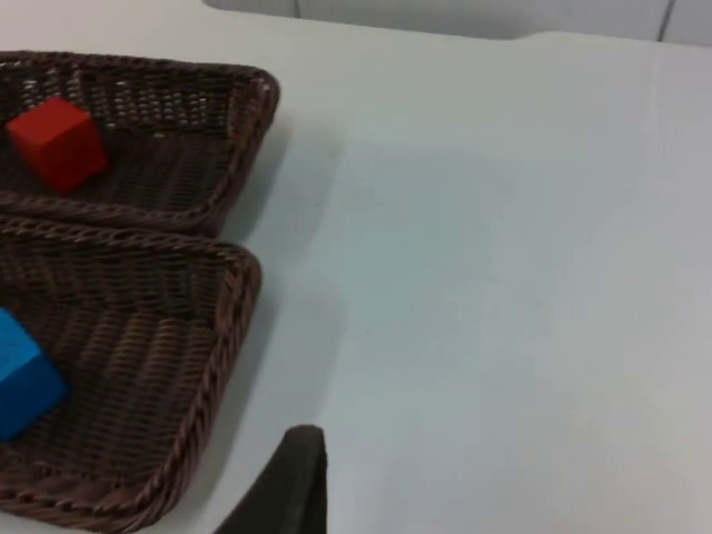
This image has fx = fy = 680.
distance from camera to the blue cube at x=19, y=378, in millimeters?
Roughly 400 millimeters
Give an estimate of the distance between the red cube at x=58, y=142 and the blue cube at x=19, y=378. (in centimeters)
Roughly 21.4 centimeters
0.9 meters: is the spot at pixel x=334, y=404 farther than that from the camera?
Nope
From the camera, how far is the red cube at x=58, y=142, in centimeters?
Roughly 53.1 centimeters
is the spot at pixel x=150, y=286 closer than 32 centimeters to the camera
Nope
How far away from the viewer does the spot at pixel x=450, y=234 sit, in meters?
Roughly 0.536 meters
